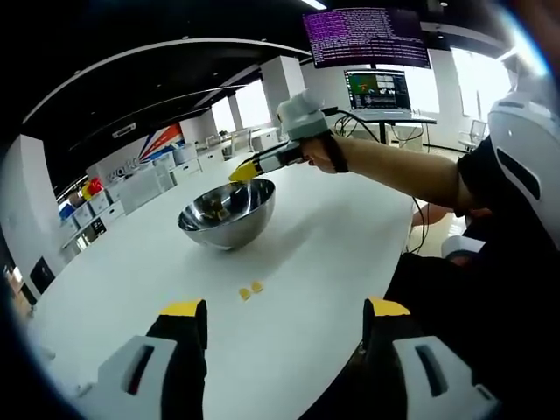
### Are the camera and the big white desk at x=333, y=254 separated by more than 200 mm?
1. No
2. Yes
2. Yes

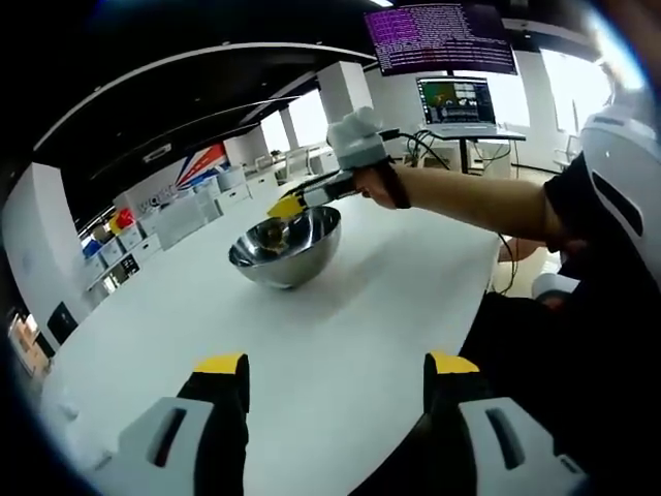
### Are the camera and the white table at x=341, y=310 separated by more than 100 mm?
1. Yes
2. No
1. Yes

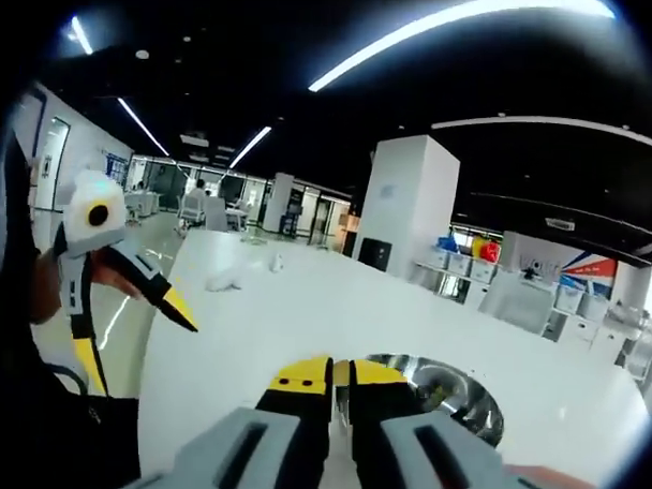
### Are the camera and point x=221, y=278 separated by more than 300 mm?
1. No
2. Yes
2. Yes

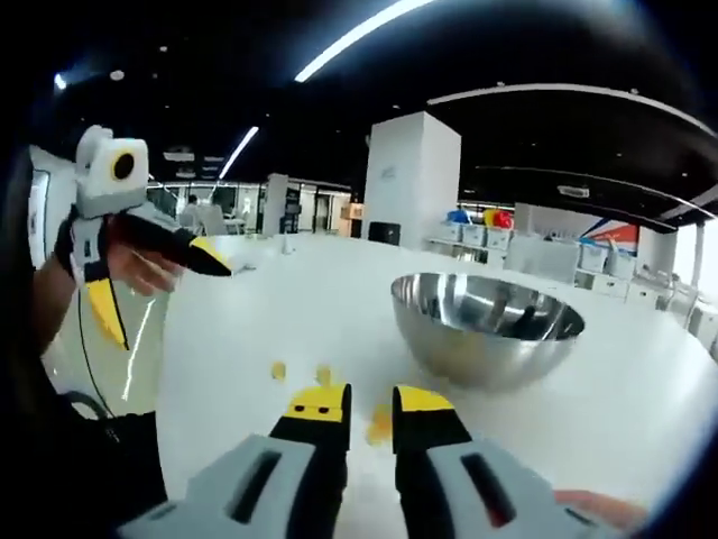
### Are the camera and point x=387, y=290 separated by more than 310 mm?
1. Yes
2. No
1. Yes

